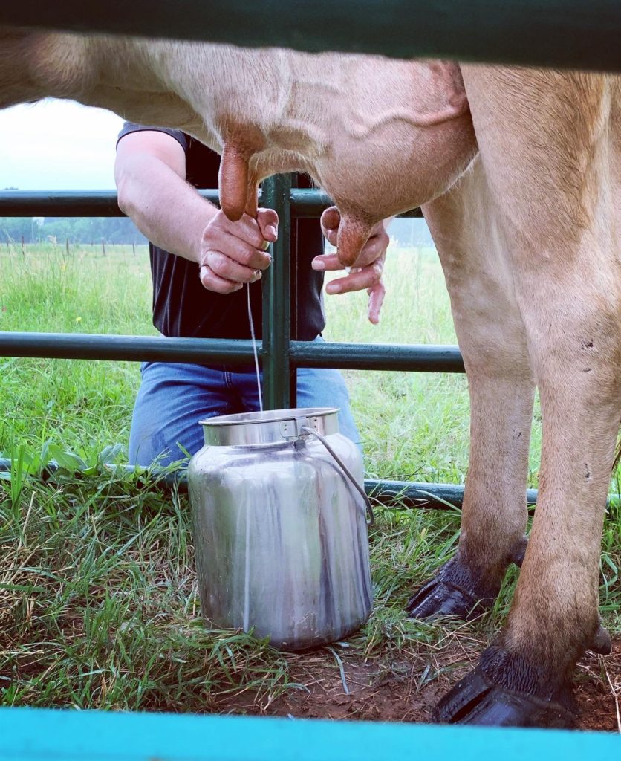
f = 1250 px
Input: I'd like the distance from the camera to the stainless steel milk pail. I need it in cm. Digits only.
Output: 181
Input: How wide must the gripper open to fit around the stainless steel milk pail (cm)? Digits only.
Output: 25
